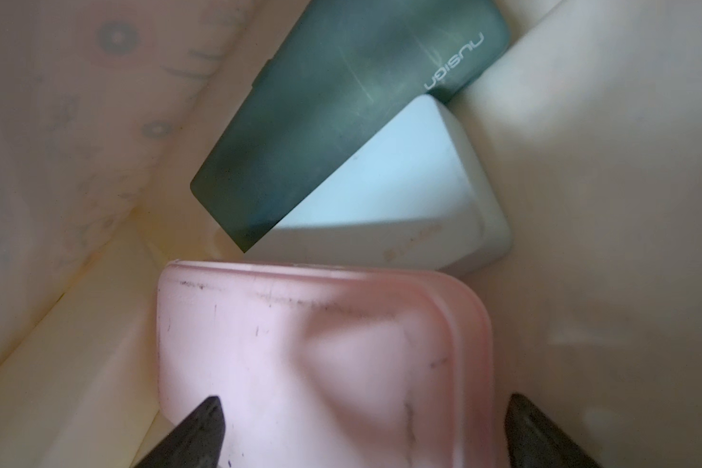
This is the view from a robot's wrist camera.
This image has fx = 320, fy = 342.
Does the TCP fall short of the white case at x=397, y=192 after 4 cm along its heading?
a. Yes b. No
a
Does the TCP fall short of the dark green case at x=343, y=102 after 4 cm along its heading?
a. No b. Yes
b
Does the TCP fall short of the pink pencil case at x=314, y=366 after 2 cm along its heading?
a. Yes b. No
b
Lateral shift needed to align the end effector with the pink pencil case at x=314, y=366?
left by 1.4 cm
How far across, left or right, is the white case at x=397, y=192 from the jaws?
right by 1.3 cm
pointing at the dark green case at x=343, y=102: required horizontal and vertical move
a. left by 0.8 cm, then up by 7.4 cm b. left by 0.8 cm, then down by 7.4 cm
a
